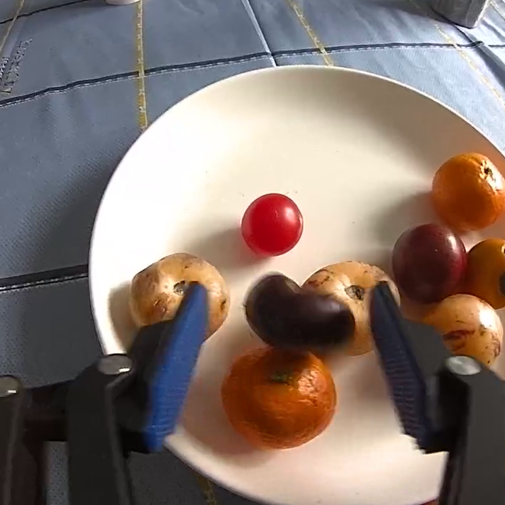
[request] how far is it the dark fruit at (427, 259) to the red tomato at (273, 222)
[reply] 76 millimetres
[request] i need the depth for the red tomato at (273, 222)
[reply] 184 millimetres
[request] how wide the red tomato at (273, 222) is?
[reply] 30 millimetres
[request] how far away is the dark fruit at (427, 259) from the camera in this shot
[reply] 174 millimetres
